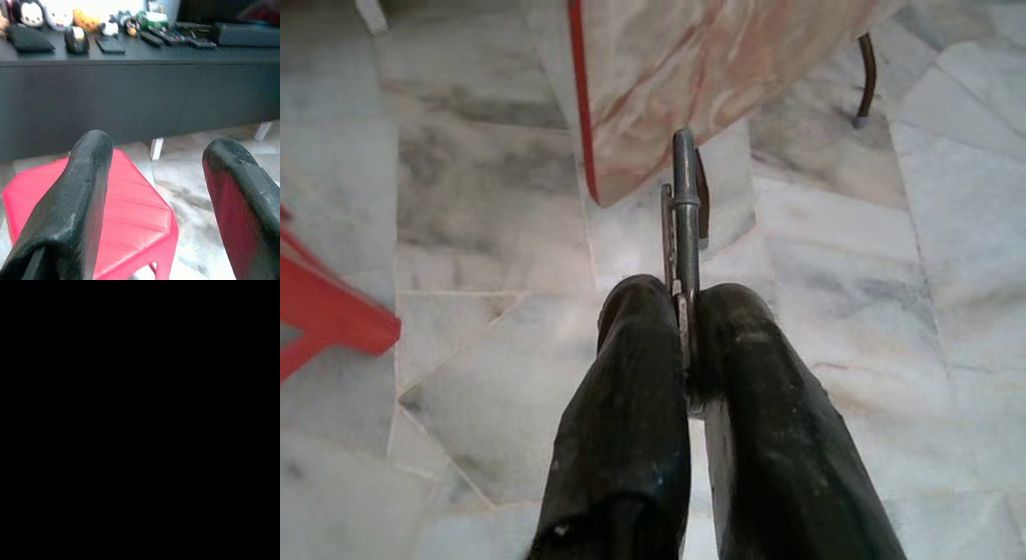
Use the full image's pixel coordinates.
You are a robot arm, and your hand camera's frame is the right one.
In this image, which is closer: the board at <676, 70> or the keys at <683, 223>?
The keys, by the look of it.

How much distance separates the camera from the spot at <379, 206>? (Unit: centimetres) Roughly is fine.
Looks like 79cm.

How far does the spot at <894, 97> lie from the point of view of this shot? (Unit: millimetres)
Approximately 998mm.

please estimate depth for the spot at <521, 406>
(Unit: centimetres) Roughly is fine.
Close to 68cm.

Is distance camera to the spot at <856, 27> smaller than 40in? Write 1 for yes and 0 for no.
1

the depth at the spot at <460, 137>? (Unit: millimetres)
855mm.

